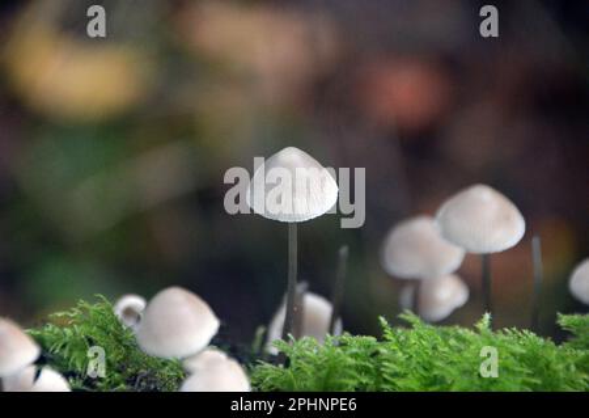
Measured from the camera, the mushroom stem at (291, 281) is 263 millimeters away.
For the white mushroom at (292, 203) versus pixel (29, 87), the deeper object is pixel (29, 87).
For pixel (583, 11) versus the small white mushroom at (482, 227), the deeper object is pixel (583, 11).
